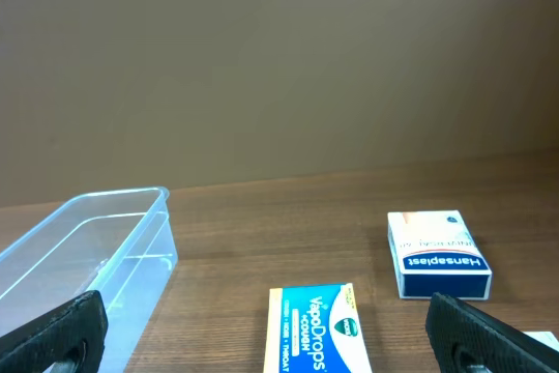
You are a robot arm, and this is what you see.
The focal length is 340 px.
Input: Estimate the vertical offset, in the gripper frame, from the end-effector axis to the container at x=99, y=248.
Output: Down: 18.8 centimetres.
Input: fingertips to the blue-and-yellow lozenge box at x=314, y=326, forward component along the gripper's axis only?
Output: About 13.3 centimetres.
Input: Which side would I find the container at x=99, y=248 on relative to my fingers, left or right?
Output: Left.
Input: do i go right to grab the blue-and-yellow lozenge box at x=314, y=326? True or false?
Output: True.
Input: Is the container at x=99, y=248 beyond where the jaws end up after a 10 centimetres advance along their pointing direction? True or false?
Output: True.
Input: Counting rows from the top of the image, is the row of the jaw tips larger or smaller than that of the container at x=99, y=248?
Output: Larger.
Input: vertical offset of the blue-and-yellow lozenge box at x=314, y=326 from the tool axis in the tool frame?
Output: Down: 15.2 centimetres.
